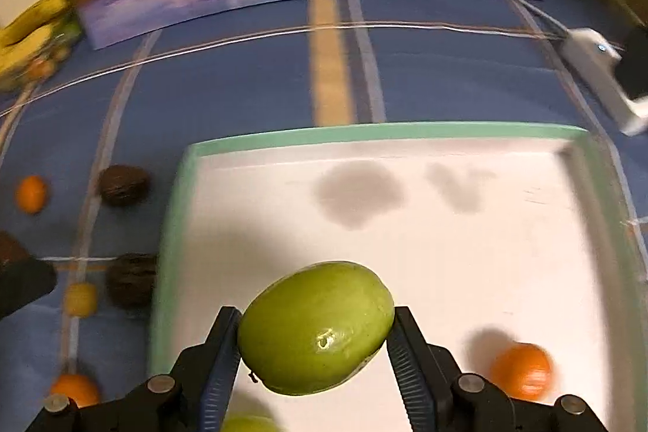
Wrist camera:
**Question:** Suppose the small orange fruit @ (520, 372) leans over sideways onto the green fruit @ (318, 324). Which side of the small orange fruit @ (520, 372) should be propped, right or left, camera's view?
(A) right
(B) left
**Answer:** (B)

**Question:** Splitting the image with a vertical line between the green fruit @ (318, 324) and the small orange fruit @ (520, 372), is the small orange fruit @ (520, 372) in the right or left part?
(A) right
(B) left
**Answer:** (A)

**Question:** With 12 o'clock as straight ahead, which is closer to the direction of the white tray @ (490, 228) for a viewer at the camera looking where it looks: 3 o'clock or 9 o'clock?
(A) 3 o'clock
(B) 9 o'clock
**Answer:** (A)

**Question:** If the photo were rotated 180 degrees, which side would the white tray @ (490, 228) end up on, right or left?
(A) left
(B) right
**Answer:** (A)

